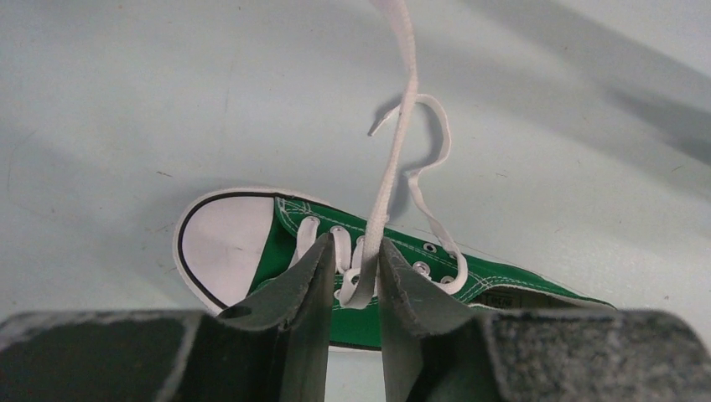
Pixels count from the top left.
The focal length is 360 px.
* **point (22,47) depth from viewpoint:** 26cm
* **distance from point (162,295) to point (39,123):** 15cm
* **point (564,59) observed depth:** 34cm
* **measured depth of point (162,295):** 23cm
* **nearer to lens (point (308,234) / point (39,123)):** point (308,234)
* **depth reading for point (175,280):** 24cm
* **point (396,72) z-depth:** 30cm
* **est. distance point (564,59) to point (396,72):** 17cm
